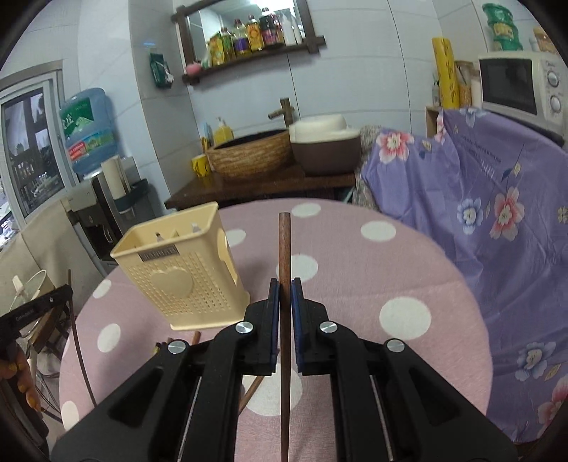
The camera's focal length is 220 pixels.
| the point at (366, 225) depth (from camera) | 43 centimeters. |
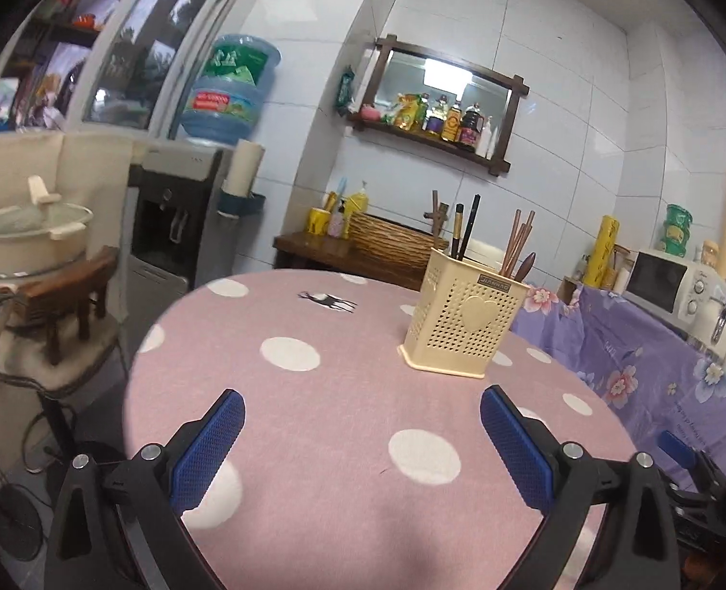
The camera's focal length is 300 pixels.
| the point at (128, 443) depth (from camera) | 15 centimeters. |
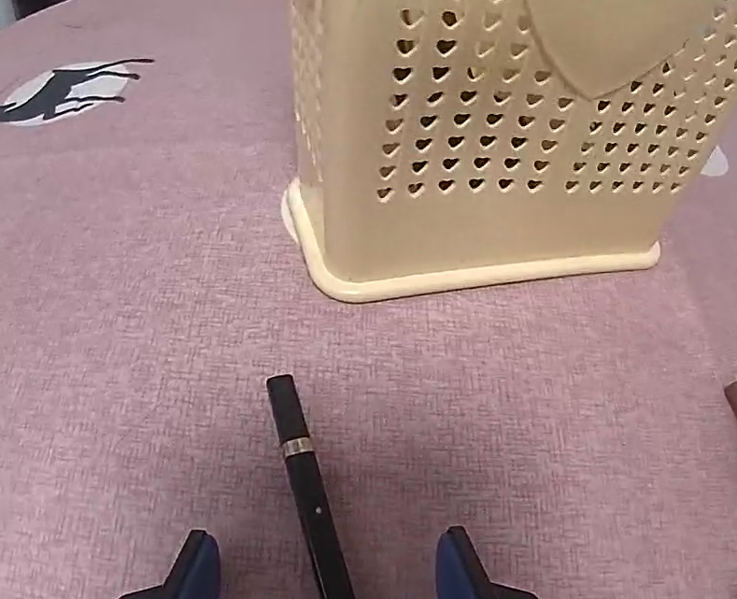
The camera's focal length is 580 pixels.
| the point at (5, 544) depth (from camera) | 11 centimeters. |
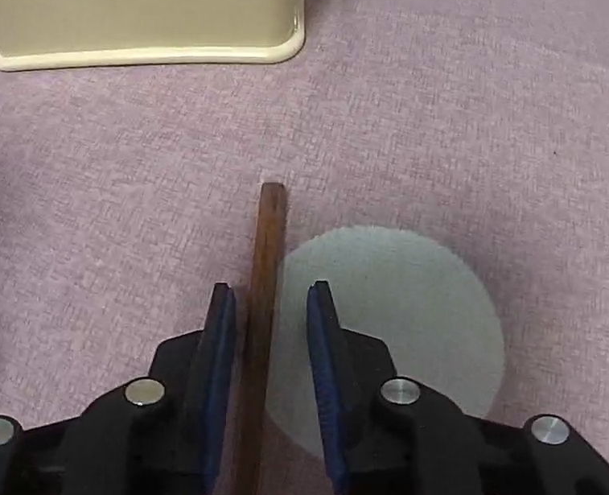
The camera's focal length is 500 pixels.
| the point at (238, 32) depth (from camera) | 16 centimeters. |
